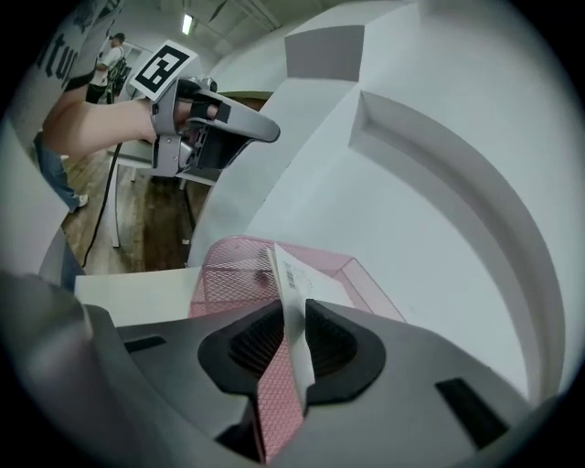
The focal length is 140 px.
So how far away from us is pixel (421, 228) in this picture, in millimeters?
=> Pixel (421, 228) sits about 353 mm away.
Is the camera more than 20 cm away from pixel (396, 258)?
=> yes
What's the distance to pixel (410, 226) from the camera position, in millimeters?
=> It's about 373 mm away.
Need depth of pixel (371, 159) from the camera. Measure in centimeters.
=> Roughly 44.4 cm from the viewpoint.
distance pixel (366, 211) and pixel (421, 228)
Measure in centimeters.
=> Looks like 19.5 cm.
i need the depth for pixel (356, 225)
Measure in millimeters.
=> 470 mm from the camera.
